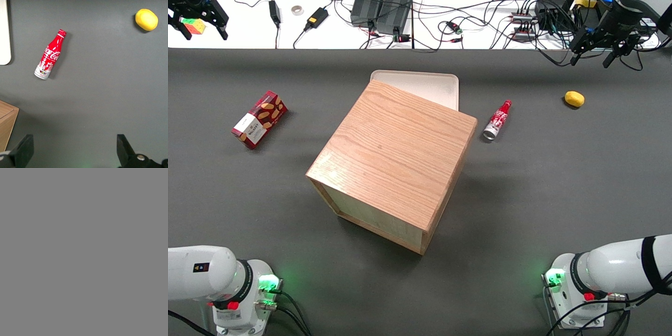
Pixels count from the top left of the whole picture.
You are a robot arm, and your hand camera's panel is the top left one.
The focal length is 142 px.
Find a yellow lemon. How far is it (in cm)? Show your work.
Position in the image: (146, 19)
Opposite edges: (136, 12), (156, 27)
Span in pixels = √((156 - 136)² + (27 - 12)²) = 25 px
Actual span ≈ 8.3 cm
Depth = focal length · actual span / span in pixels = 142 · 8.3 / 25 = 47.1 cm
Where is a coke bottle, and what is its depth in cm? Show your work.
Position in the image: (50, 56)
Opposite edges: (39, 77), (63, 30)
Span in pixels = √((63 - 39)² + (77 - 30)²) = 53 px
Actual span ≈ 18.5 cm
Depth = focal length · actual span / span in pixels = 142 · 18.5 / 53 = 49.6 cm
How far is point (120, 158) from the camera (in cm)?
12.2
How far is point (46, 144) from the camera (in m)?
0.630
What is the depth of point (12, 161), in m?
0.103
